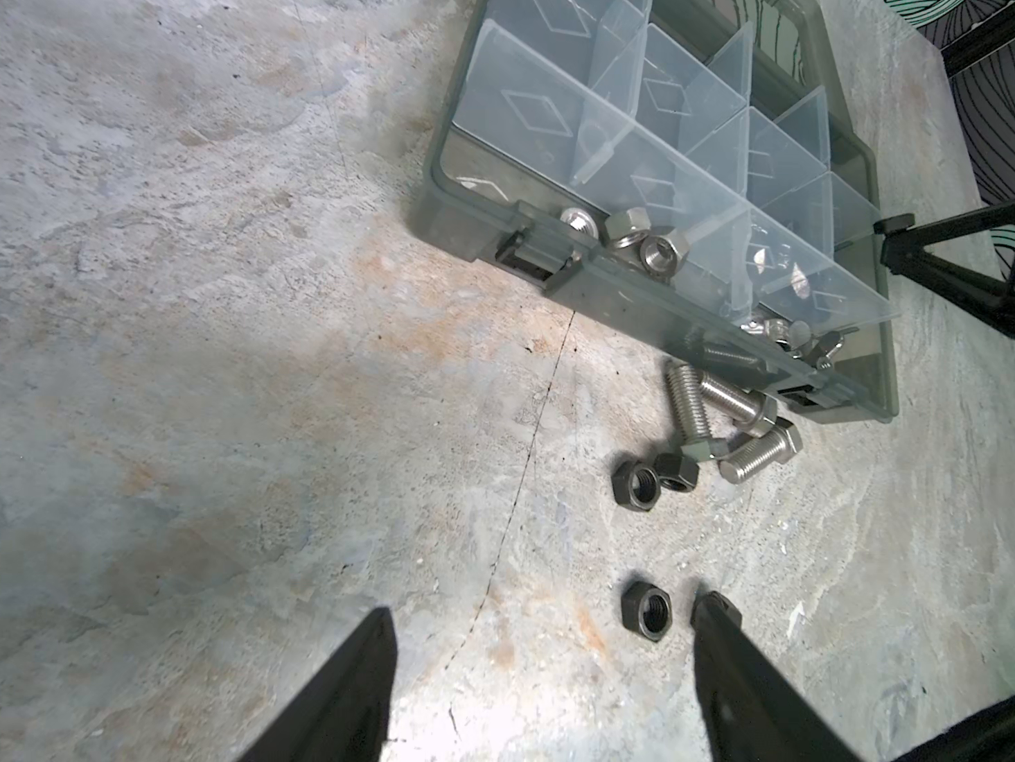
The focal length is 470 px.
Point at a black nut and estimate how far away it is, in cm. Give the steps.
Pixel: (647, 609)
Edges: (620, 597), (672, 622)
Span in pixels = √((672 − 620)² + (622 − 597)²) = 58 px
Actual span ≈ 2.6 cm
Distance from the camera = focal length × actual span ÷ span in pixels = 470 × 2.6 ÷ 58 = 21.1 cm
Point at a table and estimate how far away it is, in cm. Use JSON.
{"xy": [179, 291], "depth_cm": 15.9}
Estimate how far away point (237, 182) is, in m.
0.176
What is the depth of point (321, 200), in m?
0.190
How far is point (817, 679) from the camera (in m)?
0.266
